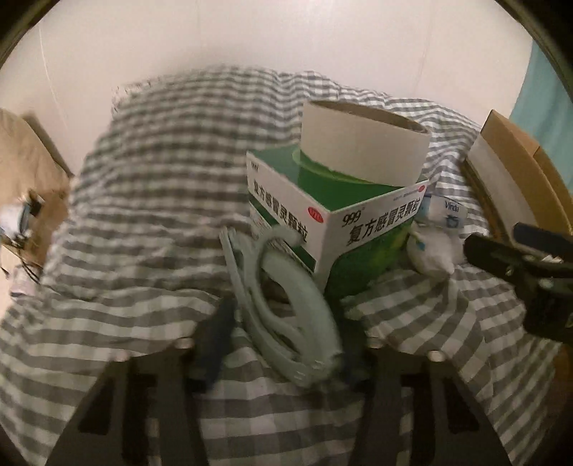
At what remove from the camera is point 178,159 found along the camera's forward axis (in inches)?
7.46

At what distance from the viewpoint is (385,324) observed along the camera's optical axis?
0.340 feet

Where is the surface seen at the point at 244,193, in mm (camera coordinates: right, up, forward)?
(-30, 47, 196)

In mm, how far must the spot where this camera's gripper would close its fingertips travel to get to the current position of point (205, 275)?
51

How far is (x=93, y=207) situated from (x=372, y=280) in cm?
26.1

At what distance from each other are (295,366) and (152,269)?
0.376 feet

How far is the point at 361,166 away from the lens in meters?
0.09

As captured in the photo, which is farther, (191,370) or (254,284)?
(254,284)

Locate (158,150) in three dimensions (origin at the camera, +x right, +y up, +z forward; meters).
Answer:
(-0.120, 0.096, 0.186)

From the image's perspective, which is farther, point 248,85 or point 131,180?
point 248,85

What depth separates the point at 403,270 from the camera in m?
0.14

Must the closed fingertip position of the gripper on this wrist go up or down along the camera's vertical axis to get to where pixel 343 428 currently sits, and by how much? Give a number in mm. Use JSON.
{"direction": "down", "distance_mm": 46}

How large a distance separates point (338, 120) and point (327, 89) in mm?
228

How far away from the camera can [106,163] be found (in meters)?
0.19

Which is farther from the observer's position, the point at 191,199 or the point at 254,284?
the point at 191,199

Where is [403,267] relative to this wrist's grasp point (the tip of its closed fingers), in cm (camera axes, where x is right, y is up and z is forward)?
(9.4, 1.8, 1.5)

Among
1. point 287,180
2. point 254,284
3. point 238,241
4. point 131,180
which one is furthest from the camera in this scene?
point 131,180

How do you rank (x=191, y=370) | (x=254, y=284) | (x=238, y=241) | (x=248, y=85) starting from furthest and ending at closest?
(x=248, y=85) > (x=238, y=241) > (x=254, y=284) > (x=191, y=370)

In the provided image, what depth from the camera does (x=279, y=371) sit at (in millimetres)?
89

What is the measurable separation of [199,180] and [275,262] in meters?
0.13

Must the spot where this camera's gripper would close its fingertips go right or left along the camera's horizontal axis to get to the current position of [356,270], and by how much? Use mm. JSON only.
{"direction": "right", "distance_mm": 42}

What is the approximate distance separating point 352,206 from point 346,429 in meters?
0.10

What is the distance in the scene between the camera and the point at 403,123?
0.359ft

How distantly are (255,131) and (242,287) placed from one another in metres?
0.17

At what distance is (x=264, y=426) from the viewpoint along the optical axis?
0.222ft

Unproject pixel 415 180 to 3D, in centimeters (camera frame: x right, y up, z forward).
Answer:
(7.4, 3.4, 9.8)

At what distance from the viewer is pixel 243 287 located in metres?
0.12
